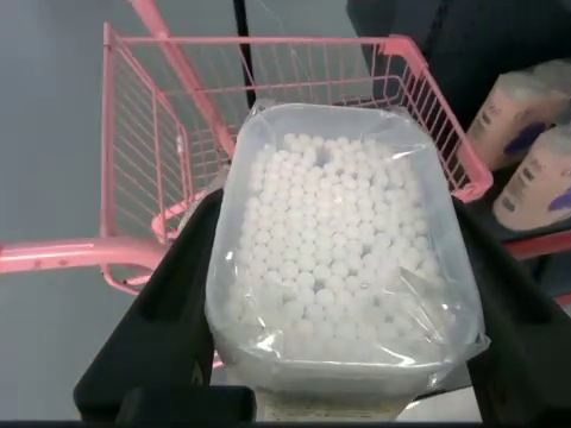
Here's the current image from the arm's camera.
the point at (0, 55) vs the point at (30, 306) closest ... the point at (30, 306)
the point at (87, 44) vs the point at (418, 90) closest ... the point at (418, 90)
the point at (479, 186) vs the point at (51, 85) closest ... the point at (479, 186)
